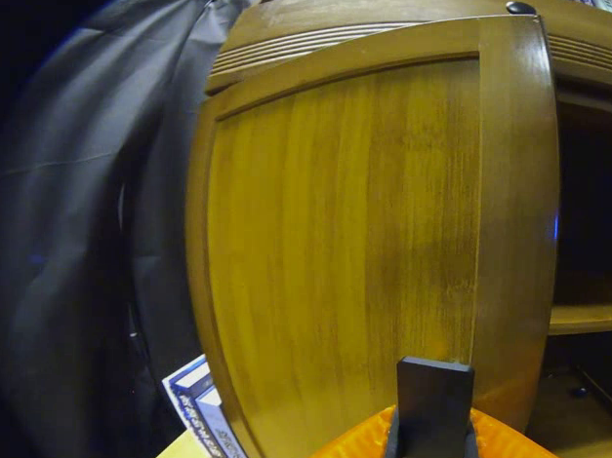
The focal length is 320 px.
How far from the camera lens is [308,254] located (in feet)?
0.58

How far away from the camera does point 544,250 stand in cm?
9.6

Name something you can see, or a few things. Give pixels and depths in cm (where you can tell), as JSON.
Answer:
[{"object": "wooden shoe cabinet", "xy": [392, 9]}, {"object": "printed box", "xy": [202, 407], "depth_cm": 30.1}]

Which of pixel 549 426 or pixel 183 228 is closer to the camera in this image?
pixel 549 426

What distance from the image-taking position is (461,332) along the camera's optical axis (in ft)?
0.40

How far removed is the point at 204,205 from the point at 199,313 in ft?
0.34

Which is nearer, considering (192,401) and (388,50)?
(388,50)

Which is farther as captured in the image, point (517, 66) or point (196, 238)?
point (196, 238)

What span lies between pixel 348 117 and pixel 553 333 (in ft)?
0.76

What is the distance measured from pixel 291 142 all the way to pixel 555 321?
0.808ft

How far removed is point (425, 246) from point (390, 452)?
10.2cm

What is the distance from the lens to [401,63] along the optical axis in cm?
13.8

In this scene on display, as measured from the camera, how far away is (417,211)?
0.14 m

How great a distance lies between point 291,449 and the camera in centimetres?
21.6

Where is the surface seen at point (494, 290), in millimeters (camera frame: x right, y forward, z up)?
(75, 107, -28)

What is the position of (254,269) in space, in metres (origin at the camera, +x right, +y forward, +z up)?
(-0.036, 0.210, -0.029)

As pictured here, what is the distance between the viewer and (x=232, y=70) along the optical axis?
24.6 centimetres

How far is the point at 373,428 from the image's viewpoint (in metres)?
0.10
